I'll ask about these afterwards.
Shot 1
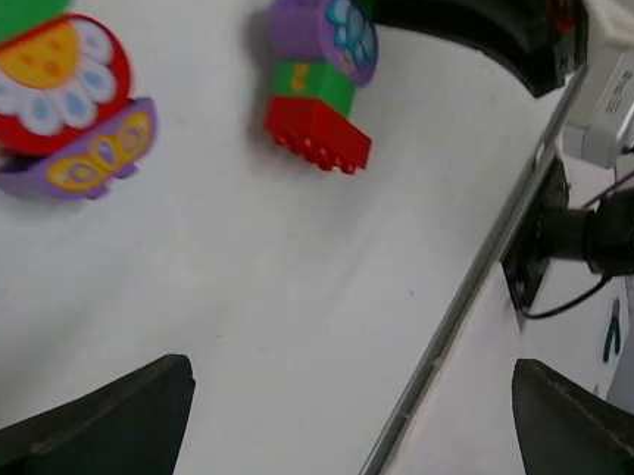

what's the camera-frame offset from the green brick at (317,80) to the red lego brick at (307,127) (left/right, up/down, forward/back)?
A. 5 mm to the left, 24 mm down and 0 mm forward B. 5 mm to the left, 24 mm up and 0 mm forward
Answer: A. 5 mm to the left, 24 mm down and 0 mm forward
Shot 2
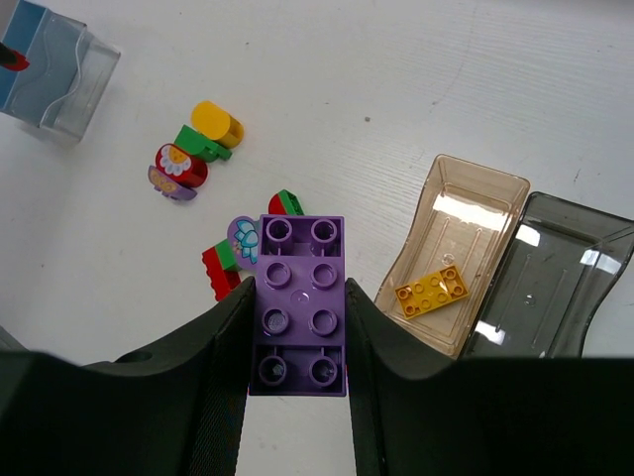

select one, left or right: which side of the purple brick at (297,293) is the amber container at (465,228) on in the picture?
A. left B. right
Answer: B. right
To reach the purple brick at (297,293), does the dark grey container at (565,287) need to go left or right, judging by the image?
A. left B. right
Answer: A. left
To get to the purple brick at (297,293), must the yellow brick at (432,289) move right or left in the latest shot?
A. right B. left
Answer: B. left
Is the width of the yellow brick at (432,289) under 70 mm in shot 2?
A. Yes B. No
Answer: A. Yes
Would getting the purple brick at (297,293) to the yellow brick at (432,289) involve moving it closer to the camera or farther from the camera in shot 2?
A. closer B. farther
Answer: B. farther
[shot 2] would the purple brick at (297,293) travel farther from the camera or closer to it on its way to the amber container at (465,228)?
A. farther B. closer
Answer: A. farther
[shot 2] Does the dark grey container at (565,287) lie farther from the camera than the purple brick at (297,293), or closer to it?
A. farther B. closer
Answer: A. farther
